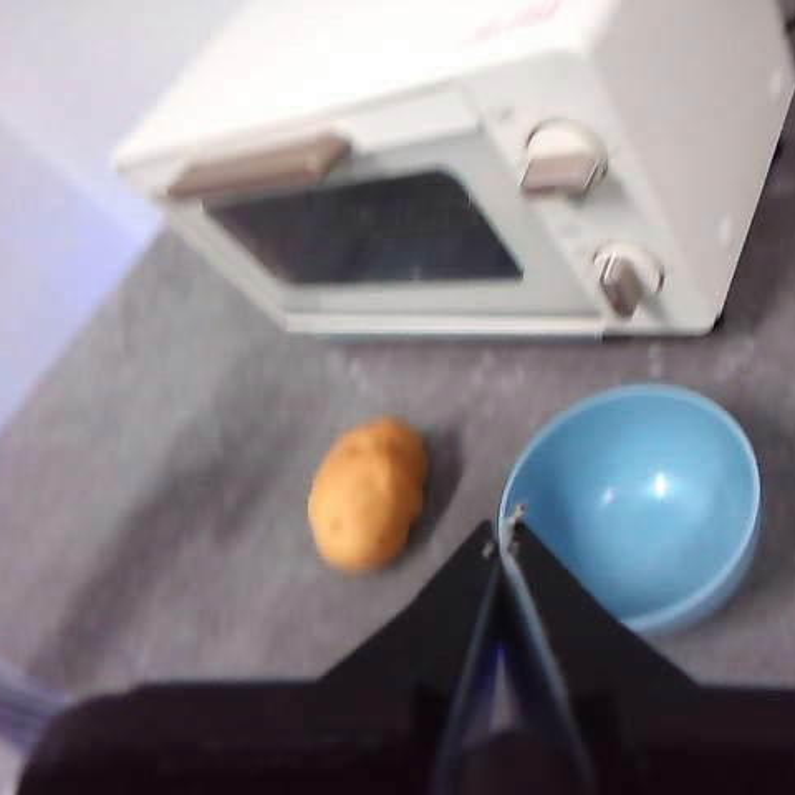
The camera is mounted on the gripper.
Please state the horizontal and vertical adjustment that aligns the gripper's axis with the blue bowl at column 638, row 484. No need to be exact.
It's 7 centimetres right and 11 centimetres down.
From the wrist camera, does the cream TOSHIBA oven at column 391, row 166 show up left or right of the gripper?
Hmm, left.
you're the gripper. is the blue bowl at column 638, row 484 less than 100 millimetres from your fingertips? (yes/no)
No.
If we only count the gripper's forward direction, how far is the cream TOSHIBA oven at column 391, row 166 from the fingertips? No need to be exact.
28 centimetres.
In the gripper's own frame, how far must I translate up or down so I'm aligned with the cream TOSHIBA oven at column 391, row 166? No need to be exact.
Shift 4 centimetres up.
